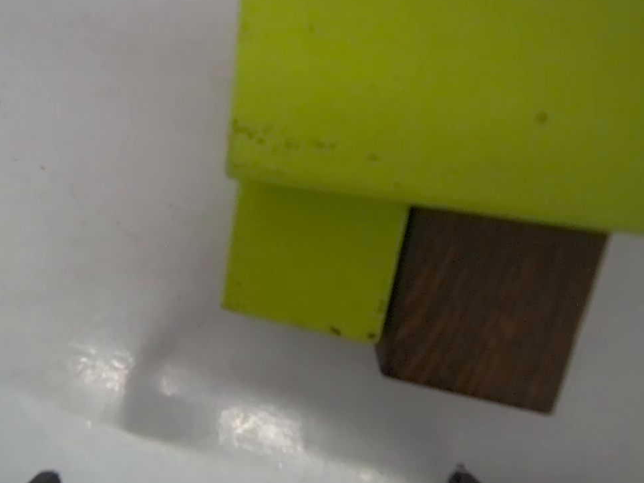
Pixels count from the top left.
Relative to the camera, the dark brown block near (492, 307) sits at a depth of 7.9 cm.
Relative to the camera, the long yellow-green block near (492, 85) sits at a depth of 5.9 cm.
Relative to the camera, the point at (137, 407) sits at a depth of 10.4 cm.
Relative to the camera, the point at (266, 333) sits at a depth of 9.9 cm.
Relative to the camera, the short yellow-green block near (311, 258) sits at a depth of 7.8 cm.
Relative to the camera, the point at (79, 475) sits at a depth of 10.8 cm.
